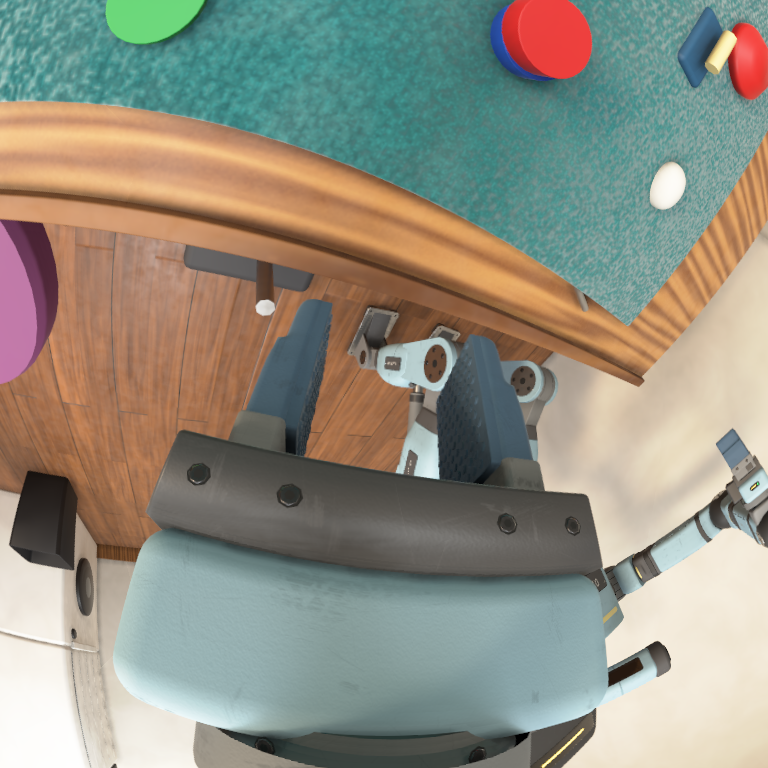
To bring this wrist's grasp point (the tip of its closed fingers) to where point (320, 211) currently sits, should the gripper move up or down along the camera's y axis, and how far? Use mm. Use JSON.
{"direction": "up", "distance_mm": 112}

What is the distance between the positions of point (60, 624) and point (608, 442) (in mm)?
3116

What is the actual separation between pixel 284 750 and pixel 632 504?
5.695ft

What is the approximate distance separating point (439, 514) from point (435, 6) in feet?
0.84

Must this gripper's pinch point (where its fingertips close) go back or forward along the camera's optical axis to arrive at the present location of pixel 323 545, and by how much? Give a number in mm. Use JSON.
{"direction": "back", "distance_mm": 75}

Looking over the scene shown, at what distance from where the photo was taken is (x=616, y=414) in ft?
4.62

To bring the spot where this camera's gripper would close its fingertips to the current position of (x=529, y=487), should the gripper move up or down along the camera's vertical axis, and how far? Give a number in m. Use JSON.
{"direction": "down", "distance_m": 0.035}

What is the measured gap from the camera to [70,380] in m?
1.02

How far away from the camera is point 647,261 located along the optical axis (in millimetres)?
335

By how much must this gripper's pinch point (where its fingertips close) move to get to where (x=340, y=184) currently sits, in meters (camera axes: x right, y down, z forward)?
(-0.032, -0.127, 0.086)

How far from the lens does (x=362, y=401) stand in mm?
1625

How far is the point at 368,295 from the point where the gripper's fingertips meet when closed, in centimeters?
110.5

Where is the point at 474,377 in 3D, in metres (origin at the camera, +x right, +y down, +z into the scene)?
(0.028, -0.002, 0.108)

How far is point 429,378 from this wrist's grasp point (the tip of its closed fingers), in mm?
734

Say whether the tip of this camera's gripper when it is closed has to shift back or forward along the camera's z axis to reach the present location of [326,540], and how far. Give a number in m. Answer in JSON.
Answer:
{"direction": "back", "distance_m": 0.075}

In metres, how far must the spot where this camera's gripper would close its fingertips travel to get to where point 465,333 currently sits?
1.40

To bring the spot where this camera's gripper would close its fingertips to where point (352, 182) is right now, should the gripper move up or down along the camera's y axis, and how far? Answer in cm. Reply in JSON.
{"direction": "up", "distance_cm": 12.9}

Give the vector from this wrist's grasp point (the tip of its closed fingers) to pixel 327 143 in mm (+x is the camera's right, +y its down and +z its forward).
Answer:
(-37, -139, 52)

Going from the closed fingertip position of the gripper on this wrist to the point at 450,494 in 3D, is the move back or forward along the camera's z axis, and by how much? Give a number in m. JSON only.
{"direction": "back", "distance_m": 0.063}

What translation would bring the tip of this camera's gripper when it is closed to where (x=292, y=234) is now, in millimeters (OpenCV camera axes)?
(-68, -98, 105)
